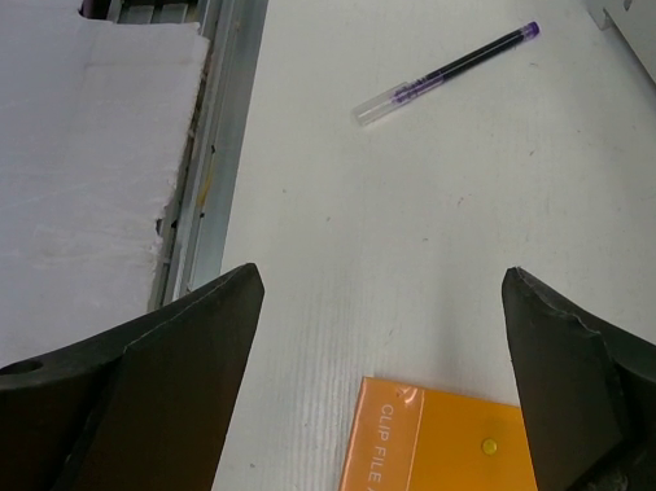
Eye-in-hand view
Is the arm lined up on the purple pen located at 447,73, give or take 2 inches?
No.

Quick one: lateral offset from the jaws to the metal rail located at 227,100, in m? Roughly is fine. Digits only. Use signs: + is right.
-0.13

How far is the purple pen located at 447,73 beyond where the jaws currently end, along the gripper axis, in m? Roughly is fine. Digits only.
0.22

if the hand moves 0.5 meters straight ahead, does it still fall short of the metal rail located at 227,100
No.

